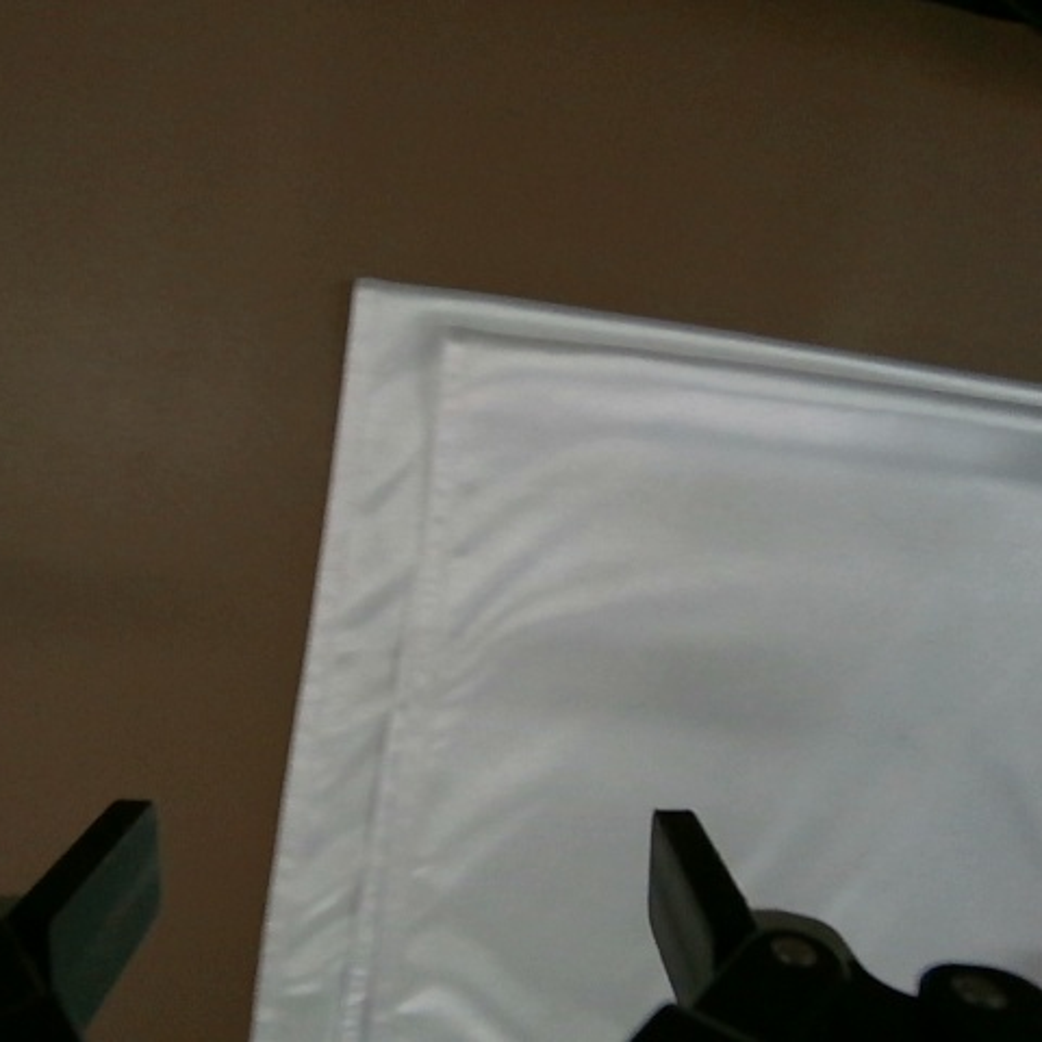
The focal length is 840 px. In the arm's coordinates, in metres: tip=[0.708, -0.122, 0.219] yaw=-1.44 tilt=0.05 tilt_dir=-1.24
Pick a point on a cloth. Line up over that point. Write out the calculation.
Cloth: at (756, 654)
Going straight down, the gripper lands at: (411, 630)
Gap right in the image ≈ 0.160 m
Gap up in the image ≈ -0.016 m
Image right, in the arm's axes = (cos(yaw), sin(yaw)) = (cos(-1.44), sin(-1.44)) = (0.130, -0.991)
Image up, in the arm's axes = (-sin(yaw), cos(yaw)) = (0.991, 0.130)
Move = gap right × image right + gap up × image up = 0.160 × (0.130, -0.991) + (-0.016) × (0.991, 0.130) = (0.005, -0.161) m
Goal = tip + move = (0.708, -0.122) + (0.005, -0.161) = (0.713, -0.283) m
Length of the move = √(0.005² + (-0.161)²) = 0.161 m
Already lined up (within 0.02 m)? 0.161 ≥ 0.02, so no
